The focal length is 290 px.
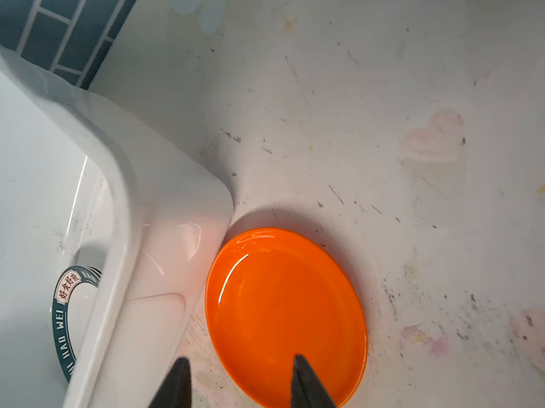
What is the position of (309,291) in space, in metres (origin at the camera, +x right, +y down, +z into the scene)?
(0.029, 0.067, 0.248)

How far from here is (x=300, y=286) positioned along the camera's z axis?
252 mm

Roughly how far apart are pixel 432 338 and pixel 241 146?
0.670ft

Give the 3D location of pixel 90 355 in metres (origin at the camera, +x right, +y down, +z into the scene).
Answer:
(-0.112, 0.088, 0.168)

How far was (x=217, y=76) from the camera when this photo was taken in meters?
0.28

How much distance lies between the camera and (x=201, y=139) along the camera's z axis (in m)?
0.29

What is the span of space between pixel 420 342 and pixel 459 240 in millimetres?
72

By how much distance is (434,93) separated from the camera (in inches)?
8.23

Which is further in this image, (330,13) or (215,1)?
(215,1)

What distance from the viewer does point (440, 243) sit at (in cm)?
21.3

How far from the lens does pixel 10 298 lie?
15.71 inches

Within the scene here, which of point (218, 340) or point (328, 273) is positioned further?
point (218, 340)

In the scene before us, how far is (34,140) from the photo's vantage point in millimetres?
325

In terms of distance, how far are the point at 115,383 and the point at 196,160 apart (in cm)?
19.7

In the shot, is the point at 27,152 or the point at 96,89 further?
the point at 96,89

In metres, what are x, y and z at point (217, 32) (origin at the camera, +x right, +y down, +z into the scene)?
(-0.056, -0.159, 0.282)

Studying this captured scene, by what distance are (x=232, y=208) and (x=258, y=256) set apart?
4.8 centimetres

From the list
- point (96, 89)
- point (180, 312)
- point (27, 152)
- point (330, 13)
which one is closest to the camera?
point (330, 13)

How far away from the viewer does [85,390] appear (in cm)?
17.5

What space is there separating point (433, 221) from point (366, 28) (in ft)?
0.46

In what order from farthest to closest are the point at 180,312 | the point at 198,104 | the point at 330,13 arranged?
the point at 198,104
the point at 180,312
the point at 330,13

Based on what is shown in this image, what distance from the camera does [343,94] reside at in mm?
235

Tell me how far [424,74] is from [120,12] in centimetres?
35.7
